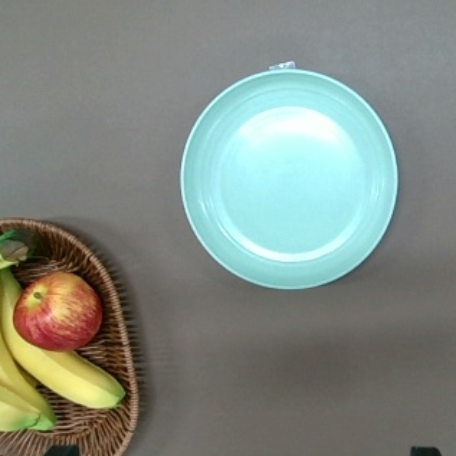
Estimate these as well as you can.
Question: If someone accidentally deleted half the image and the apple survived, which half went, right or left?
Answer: right

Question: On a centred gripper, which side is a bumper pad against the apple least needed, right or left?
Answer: right

